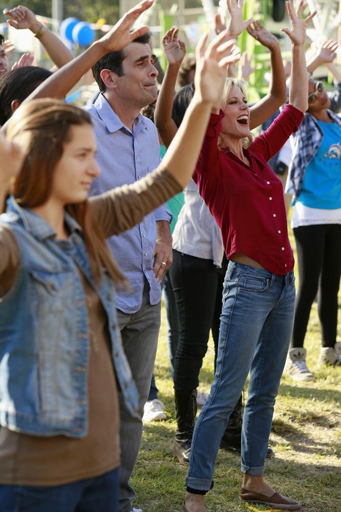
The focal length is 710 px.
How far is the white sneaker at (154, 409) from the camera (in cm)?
456.2
